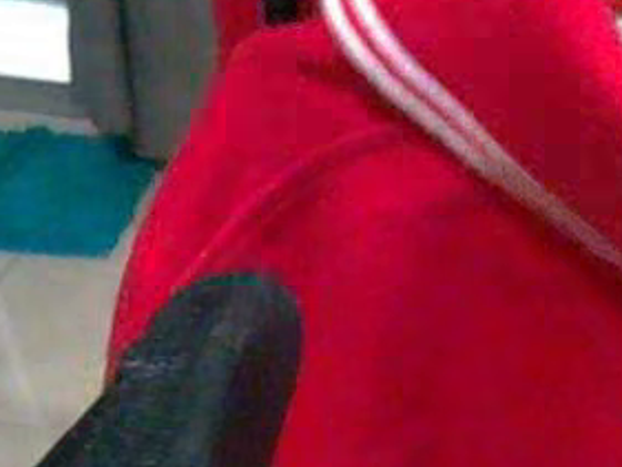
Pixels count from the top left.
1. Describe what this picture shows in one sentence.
A dark gripper finger is in front of a large piece of red fabric with white stripes, with a teal mat on a light tiled floor in the background.
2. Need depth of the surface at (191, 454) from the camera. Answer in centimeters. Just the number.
6.8
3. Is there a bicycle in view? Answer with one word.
No
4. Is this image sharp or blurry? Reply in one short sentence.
The image is blurry and grainy.
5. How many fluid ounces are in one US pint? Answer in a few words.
16 US fluid ounces
